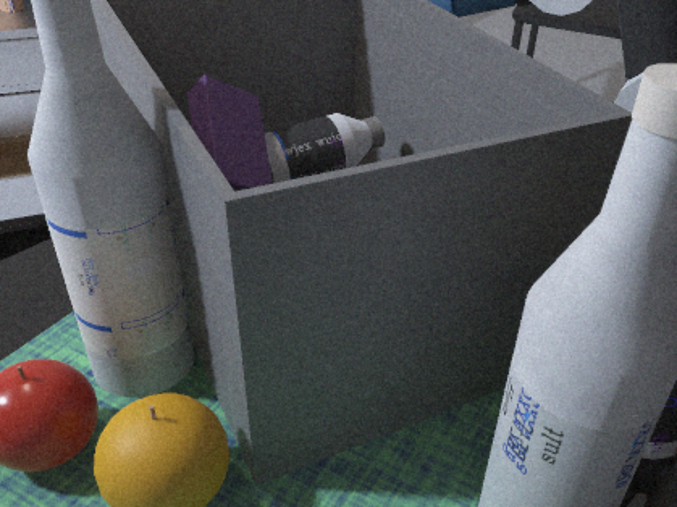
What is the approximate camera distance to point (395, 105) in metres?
0.680

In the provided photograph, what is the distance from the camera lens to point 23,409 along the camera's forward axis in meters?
0.424

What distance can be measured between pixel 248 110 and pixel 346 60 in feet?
0.608

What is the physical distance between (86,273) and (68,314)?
0.162m

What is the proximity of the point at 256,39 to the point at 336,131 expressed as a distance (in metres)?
0.138

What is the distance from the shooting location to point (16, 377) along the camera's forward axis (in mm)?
438

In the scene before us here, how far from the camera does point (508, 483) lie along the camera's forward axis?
1.162 feet

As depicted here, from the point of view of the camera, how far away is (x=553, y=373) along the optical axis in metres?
0.295

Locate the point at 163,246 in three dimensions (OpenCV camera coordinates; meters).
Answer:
(-0.115, -0.005, 0.461)

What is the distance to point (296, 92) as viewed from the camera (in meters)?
0.728

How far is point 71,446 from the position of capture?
17.35 inches

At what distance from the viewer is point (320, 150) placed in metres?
0.616

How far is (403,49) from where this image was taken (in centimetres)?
63.9

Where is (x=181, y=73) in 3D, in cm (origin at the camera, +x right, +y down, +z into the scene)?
(-14.8, -17.2, 66.7)

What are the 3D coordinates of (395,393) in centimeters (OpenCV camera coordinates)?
(4.0, 9.6, 46.0)
